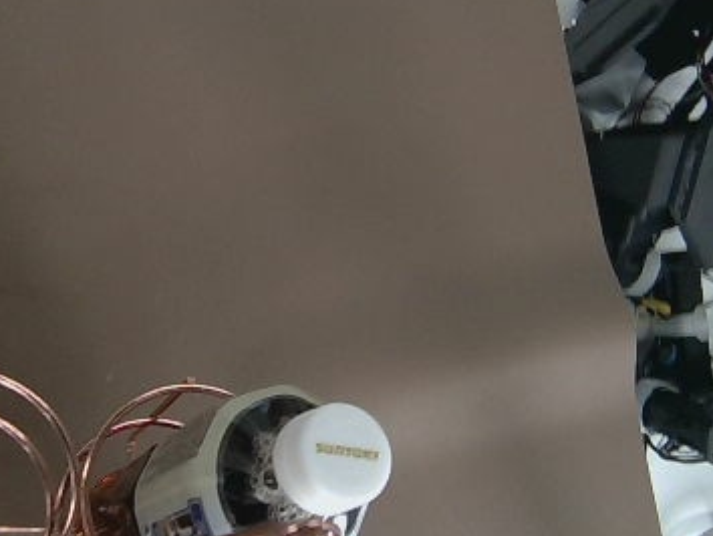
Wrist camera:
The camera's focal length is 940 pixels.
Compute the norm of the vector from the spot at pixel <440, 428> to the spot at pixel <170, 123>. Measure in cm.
24.6 cm
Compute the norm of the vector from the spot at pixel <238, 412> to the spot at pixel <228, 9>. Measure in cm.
40.4 cm
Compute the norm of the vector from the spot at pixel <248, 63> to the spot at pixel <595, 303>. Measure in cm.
28.4 cm
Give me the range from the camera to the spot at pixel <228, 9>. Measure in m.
0.559 m
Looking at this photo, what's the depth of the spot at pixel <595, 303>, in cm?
65.3 cm
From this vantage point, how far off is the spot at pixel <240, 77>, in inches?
21.9 in
